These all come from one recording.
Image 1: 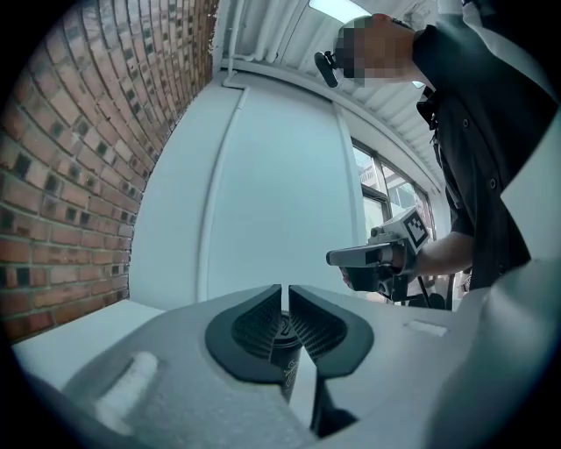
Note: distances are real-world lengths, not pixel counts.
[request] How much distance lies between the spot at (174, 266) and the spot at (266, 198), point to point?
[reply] approx. 55.2 cm
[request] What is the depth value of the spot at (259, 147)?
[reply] approx. 73.6 cm
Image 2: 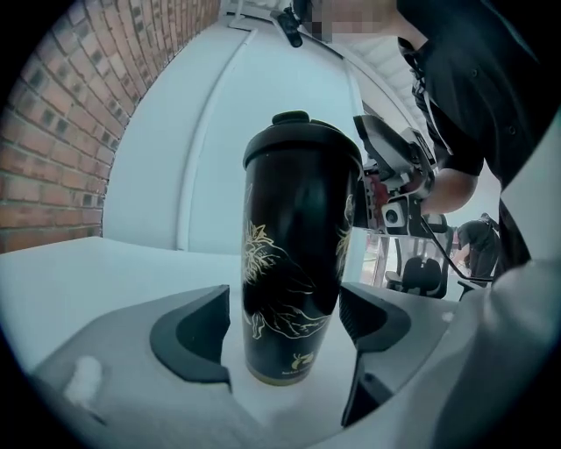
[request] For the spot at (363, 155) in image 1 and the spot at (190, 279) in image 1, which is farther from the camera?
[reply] the spot at (363, 155) in image 1
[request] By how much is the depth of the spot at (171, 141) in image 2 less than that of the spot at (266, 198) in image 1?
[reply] 30.1 cm
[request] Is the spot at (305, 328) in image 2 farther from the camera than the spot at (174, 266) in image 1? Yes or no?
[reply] no
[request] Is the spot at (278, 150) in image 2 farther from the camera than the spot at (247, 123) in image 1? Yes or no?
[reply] no
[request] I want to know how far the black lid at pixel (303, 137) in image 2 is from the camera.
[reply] approx. 6.7 cm
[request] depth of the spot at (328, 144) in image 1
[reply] approx. 93.2 cm
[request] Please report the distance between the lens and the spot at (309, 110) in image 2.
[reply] approx. 60.9 cm
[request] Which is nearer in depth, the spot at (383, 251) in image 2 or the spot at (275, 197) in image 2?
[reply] the spot at (275, 197) in image 2
